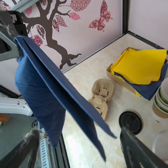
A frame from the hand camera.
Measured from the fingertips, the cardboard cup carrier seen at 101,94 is 42.5 cm away.
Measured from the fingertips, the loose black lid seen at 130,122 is 38.3 cm away.
